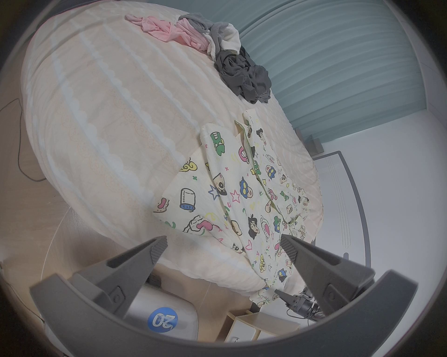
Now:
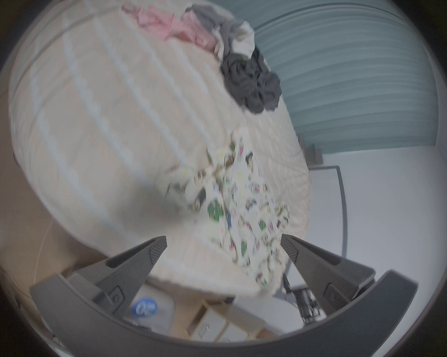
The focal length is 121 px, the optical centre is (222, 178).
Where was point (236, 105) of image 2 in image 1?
[233, 94]
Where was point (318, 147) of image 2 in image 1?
[316, 137]
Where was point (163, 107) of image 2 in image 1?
[174, 88]
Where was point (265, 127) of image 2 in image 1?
[263, 115]
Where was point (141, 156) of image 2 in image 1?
[159, 120]
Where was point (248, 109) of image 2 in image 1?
[244, 99]
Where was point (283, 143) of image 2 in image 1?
[282, 132]
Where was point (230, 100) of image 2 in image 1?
[227, 90]
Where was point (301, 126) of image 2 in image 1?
[296, 119]
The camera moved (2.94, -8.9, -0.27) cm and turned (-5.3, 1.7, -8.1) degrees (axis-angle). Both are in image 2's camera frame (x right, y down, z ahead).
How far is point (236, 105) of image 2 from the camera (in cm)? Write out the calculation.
Match in image 1: (233, 94)
Lens distortion: too large to triangulate
Depth by eye ≈ 34.8 cm
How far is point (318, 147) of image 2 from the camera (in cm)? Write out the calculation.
Match in image 1: (316, 137)
Lens distortion: too large to triangulate
Depth by eye ≈ 141.7 cm
